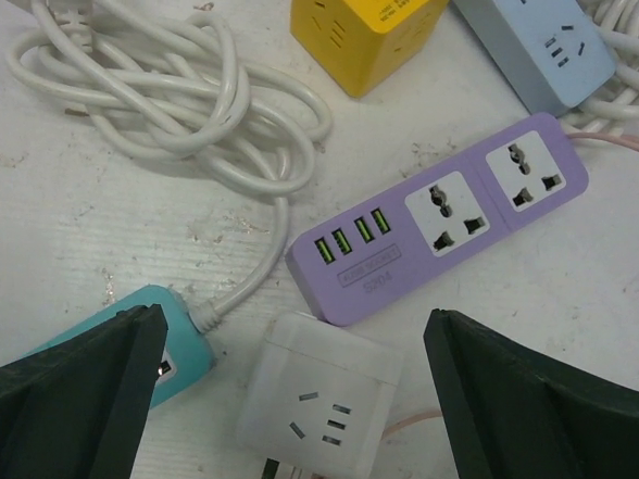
- A scan reads the image's pixels row by row starting from the bottom. Which does it reach first, the purple power strip or the yellow cube at (362, 35)?
- The purple power strip
- If horizontal pixel positions are counted from the image's left edge, is the purple power strip's value larger or smaller than the gripper's?
- Larger
